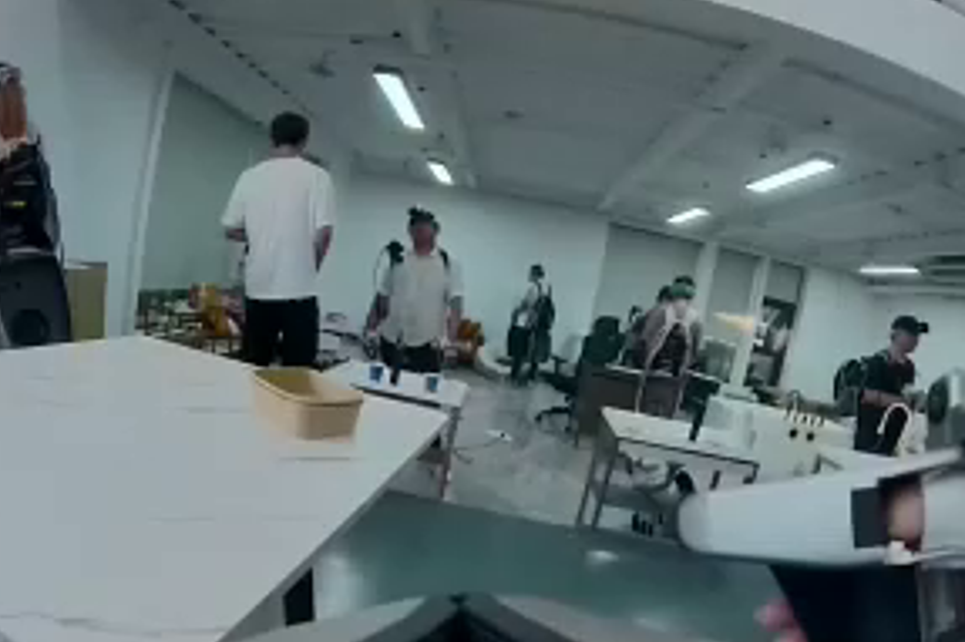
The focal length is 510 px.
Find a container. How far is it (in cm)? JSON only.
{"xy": [300, 401], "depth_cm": 63.0}
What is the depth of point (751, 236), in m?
4.788
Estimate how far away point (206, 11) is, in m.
3.203
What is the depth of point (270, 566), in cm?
36.3
